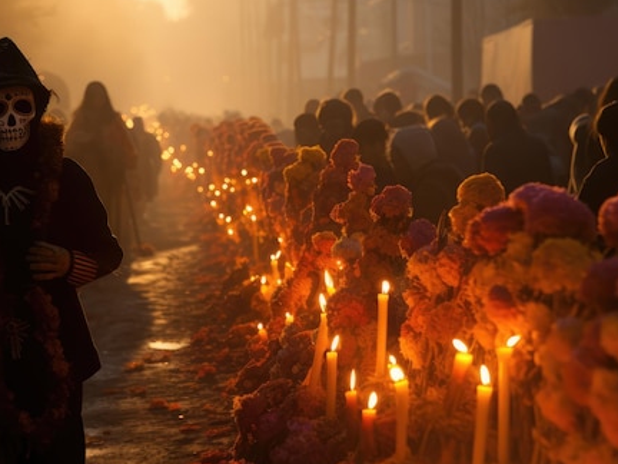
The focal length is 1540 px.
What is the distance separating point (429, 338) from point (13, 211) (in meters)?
1.77

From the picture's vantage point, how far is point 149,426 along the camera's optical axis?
9335 mm

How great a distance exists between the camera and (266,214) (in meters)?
14.1

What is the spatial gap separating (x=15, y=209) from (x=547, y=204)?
1.80 meters

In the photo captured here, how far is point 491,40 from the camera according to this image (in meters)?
46.9

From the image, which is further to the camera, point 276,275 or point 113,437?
point 276,275

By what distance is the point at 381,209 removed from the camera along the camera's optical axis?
24.2 feet

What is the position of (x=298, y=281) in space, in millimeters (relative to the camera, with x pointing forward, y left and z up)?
(8966, 62, -287)

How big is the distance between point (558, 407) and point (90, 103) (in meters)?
13.8

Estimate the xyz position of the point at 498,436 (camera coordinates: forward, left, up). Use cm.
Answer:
(509, -63, -67)

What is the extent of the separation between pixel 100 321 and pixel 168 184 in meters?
33.8

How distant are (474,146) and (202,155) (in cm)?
1817

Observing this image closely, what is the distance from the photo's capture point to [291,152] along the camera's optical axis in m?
13.4

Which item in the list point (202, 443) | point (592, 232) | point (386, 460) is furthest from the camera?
point (202, 443)

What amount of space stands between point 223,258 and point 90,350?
47.9ft

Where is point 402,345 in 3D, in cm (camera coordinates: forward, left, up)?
(639, -39, -47)

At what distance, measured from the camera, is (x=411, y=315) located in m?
6.25

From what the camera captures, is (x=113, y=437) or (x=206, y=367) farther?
(x=206, y=367)

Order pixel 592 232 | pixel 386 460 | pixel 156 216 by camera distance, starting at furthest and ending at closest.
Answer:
pixel 156 216
pixel 386 460
pixel 592 232

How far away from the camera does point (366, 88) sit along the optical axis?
3025 inches

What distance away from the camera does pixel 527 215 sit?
15.3 ft

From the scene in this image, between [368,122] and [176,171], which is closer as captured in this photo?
[368,122]

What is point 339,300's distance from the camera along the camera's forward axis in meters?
7.31
